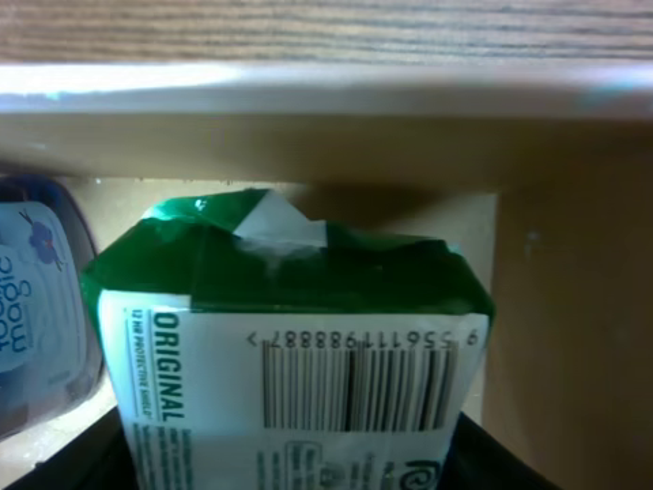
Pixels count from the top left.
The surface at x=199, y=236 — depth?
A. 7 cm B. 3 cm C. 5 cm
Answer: A
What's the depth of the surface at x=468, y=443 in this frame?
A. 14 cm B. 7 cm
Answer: B
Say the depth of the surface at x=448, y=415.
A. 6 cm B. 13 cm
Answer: A
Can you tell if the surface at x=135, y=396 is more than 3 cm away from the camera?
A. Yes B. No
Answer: A
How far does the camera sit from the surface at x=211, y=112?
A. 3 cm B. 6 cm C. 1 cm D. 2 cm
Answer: B
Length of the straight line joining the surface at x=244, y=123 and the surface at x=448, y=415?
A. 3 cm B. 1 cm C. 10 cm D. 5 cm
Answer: D
